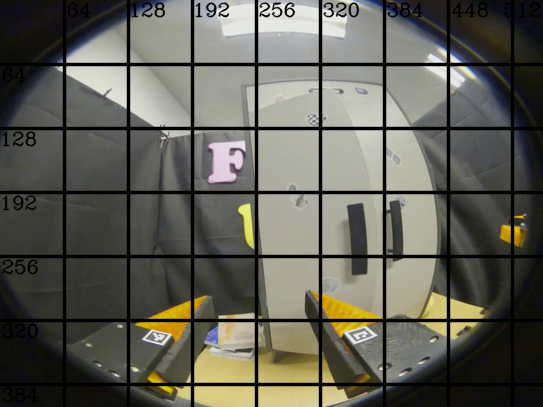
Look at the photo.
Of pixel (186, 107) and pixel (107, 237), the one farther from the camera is pixel (186, 107).
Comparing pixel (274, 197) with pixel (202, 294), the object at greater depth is pixel (202, 294).
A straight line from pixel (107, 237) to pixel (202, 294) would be 69.1 cm long.
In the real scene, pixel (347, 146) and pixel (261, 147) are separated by 22.4 cm, point to point.
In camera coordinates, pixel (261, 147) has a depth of 46.8 cm.
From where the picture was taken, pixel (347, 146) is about 36.2 cm away.
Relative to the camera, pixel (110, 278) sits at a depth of 51.6 cm.
